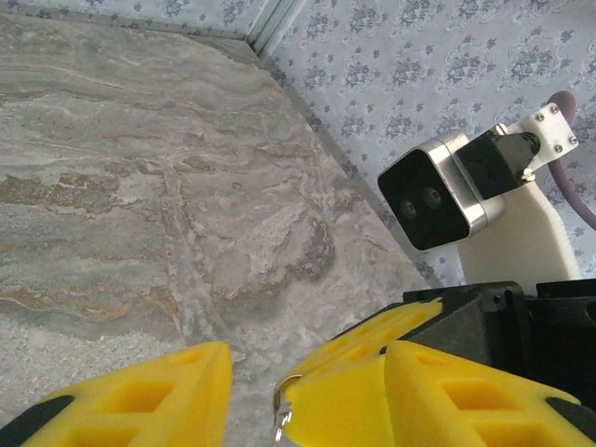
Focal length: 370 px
- the camera and pixel [198, 88] more than 74 cm apart? (yes/no)
= No.
- How far into the scene is pixel [331, 217], counting from the camera (centimetres)? Digits only.
= 53.6
- which one closer to camera, pixel [98, 277] or pixel [359, 164]?
= pixel [98, 277]
- What depth does the camera see pixel [52, 138] at (centimetres)? Digits only.
= 33.8
- Say the depth of pixel [317, 234]. (in centimetres) Digits only.
= 49.7
